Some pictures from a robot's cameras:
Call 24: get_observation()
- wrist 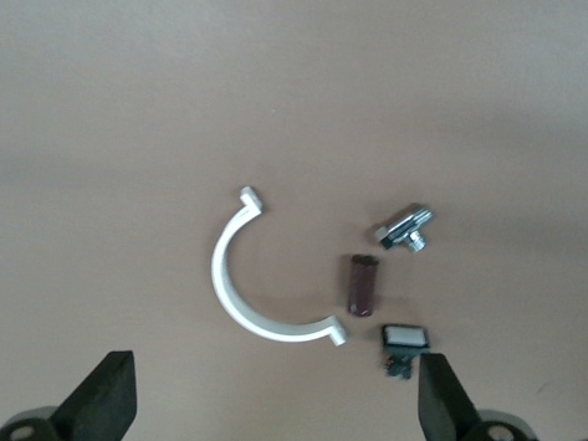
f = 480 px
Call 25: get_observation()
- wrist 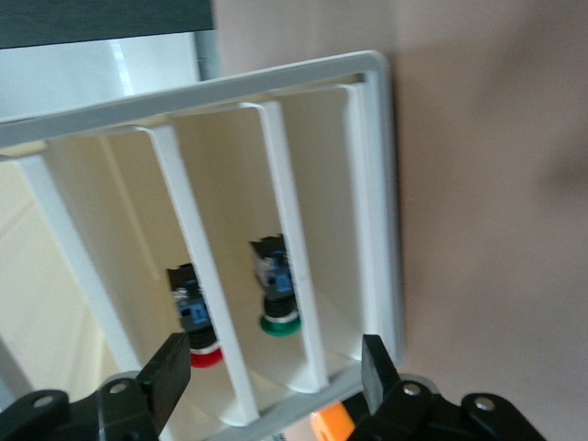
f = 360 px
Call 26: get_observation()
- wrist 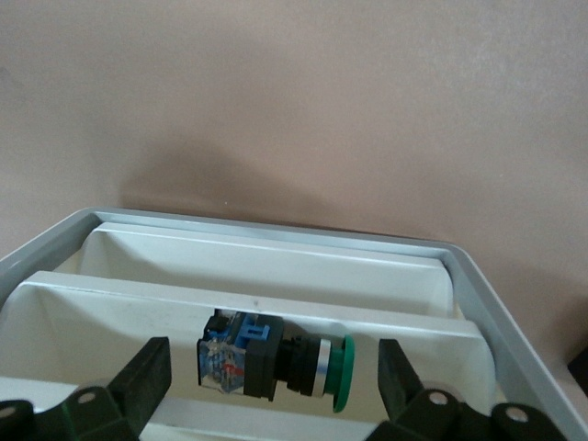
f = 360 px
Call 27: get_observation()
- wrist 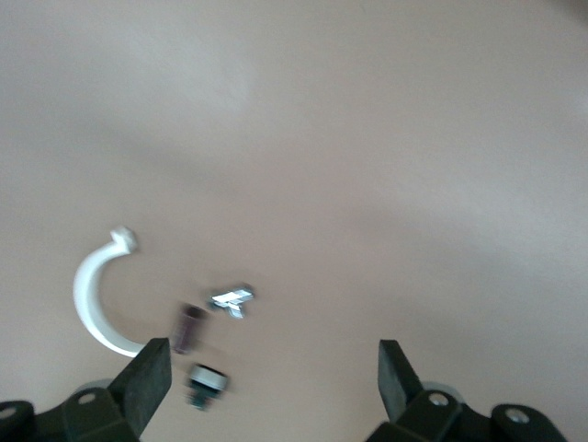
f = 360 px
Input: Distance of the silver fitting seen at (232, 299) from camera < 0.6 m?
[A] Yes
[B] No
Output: [A]
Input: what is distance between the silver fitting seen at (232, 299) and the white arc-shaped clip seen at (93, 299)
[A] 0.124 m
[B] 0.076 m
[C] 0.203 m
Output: [C]
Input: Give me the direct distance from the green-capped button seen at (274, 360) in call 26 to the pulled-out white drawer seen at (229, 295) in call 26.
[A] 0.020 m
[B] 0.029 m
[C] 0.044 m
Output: [C]
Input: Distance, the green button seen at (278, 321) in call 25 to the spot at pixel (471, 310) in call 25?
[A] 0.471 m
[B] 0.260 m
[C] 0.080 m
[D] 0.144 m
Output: [D]
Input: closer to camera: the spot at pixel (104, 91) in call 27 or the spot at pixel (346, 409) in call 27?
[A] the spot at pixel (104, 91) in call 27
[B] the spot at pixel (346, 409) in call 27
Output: [A]
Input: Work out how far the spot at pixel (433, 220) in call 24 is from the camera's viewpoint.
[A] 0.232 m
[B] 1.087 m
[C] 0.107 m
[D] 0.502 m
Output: [D]
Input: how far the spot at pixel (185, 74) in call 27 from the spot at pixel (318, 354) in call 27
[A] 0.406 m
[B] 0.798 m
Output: [A]
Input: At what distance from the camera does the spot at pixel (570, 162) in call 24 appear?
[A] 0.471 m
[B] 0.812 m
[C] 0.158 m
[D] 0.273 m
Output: [A]
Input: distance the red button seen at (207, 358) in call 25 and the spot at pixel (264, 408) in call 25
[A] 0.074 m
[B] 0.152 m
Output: [A]
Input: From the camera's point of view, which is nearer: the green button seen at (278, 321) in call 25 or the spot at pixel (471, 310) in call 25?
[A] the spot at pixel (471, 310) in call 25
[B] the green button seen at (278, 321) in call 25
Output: [A]
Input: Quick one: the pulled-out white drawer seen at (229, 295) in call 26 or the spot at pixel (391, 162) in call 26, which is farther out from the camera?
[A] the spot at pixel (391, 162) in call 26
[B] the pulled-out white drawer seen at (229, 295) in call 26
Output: [A]
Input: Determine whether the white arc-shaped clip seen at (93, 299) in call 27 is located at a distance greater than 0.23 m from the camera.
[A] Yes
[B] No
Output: [A]
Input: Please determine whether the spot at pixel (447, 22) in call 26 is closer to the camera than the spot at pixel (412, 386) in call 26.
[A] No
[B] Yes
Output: [A]
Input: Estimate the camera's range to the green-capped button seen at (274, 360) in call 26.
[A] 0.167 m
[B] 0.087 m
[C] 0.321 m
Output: [A]
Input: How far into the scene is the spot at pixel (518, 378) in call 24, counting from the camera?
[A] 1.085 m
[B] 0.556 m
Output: [B]
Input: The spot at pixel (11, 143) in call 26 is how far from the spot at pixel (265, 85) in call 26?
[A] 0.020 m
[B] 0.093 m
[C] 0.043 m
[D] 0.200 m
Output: [D]
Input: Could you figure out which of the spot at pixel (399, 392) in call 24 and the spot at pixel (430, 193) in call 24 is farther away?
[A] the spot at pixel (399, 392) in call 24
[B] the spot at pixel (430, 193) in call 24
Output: [A]
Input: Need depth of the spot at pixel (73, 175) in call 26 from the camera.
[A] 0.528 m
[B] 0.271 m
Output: [B]
